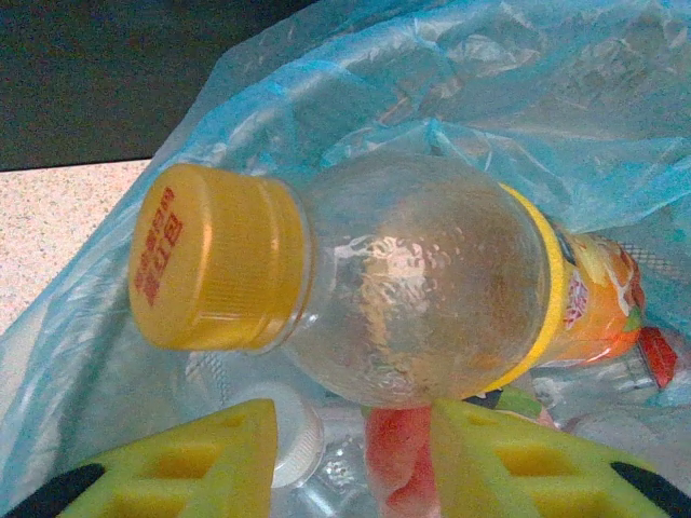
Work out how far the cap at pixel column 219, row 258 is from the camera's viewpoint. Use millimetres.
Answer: 61 millimetres
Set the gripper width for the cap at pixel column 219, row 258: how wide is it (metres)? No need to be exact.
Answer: 0.03 metres
